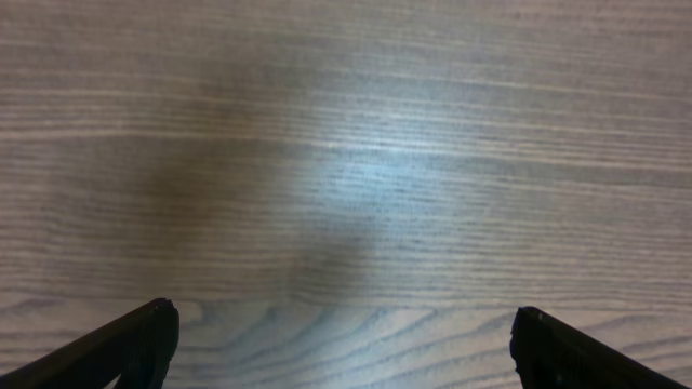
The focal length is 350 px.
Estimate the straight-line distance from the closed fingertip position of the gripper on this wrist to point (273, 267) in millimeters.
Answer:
106

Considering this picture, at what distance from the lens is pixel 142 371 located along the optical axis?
0.081 m

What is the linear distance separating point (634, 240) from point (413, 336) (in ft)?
0.501

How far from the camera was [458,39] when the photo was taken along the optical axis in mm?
198

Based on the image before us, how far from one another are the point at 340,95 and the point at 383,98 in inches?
0.95

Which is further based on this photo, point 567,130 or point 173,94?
point 567,130

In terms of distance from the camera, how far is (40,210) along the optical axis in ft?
0.580

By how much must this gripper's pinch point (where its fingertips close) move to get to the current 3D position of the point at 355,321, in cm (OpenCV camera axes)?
(0.5, 3.8, 10.5)

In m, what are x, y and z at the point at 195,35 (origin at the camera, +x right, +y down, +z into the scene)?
(-0.079, -0.083, 0.181)

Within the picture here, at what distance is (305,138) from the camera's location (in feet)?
0.627

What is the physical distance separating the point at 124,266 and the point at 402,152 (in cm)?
16.1

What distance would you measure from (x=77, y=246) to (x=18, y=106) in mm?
75

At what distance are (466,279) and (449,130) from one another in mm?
88

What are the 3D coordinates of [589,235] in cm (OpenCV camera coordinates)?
(15.0, 2.4, 21.5)

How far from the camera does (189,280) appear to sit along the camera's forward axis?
0.188m

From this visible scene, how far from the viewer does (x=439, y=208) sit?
0.664 feet

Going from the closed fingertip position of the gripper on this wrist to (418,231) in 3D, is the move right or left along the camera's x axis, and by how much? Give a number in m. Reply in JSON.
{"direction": "right", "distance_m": 0.042}

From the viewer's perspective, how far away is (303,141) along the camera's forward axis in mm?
191

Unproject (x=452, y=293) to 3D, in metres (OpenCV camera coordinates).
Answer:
(0.062, 0.058, 0.206)

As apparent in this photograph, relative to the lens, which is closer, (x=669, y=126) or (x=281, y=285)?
(x=281, y=285)

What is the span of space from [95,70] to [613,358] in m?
0.230

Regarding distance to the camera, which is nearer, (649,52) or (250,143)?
(250,143)

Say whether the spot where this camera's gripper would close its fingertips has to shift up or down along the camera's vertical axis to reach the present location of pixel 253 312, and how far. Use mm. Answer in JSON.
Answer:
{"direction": "down", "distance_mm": 31}

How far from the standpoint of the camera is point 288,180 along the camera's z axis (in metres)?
0.191

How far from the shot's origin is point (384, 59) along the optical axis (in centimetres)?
19.4
